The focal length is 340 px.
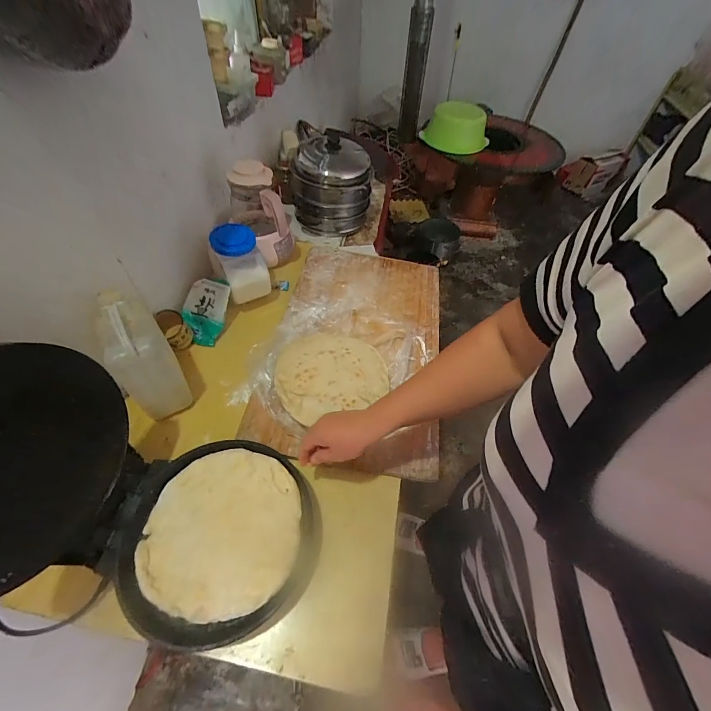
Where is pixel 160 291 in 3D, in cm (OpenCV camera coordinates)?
(-67.1, -21.9, 116.4)

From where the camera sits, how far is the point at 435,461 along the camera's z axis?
66.3 cm

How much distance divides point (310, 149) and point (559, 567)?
1.30 m

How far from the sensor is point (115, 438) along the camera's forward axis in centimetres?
50.7

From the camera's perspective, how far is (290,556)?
52.1 cm

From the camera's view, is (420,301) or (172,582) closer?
(172,582)

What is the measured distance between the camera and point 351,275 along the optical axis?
1.03m

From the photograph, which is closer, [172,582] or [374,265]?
[172,582]

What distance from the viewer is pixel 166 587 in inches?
19.13

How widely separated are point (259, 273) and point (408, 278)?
0.45m

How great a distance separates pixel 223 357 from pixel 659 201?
0.83 metres

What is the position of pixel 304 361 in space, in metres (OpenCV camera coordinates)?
(-0.106, 0.013, 0.706)

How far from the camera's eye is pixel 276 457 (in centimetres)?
60.2

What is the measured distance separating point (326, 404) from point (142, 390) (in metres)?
0.33

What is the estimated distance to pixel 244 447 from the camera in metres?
0.61

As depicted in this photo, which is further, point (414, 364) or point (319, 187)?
point (319, 187)

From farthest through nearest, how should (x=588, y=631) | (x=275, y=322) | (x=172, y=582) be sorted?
(x=275, y=322) → (x=172, y=582) → (x=588, y=631)

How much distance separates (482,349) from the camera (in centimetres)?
44.4

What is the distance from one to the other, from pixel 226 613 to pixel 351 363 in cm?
45.7

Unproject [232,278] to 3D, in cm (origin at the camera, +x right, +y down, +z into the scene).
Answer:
(-30.6, -19.0, 83.7)

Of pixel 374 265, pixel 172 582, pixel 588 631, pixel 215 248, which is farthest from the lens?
pixel 374 265

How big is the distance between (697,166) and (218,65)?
1.06 m

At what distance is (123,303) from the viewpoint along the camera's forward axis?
0.58m
